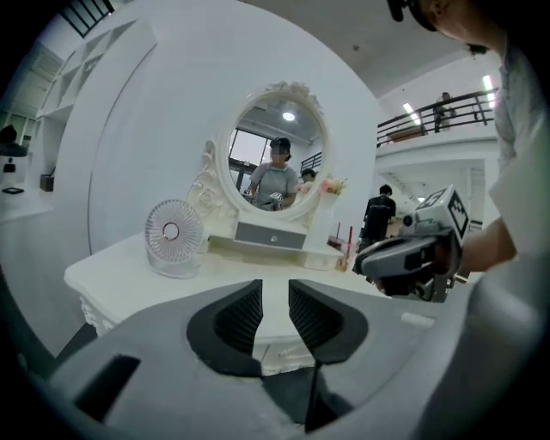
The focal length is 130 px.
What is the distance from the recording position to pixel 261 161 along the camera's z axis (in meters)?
0.584

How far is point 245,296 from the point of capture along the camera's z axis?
0.255ft

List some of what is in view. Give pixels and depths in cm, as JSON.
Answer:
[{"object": "small grey-fronted drawer", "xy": [270, 235], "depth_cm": 40.9}, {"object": "small round fan", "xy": [174, 236], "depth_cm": 24.3}]

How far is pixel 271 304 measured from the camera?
0.280 m

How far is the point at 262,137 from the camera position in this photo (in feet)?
1.824

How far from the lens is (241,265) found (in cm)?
42.6

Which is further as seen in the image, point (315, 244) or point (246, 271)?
point (315, 244)

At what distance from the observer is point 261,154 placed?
1.892 feet

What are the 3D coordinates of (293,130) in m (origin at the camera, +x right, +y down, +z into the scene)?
(0.090, -0.441, 0.576)

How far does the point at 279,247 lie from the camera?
0.428 m

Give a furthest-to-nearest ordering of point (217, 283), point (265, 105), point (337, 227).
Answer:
point (337, 227)
point (265, 105)
point (217, 283)

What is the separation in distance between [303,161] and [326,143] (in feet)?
0.490

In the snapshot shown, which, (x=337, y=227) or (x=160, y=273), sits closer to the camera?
(x=160, y=273)

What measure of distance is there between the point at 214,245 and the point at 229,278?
0.192 m

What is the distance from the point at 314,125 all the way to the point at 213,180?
22.30 inches

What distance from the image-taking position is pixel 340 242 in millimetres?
612

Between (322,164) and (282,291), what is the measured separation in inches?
23.10

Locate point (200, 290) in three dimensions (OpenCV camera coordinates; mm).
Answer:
(-174, 168, 255)
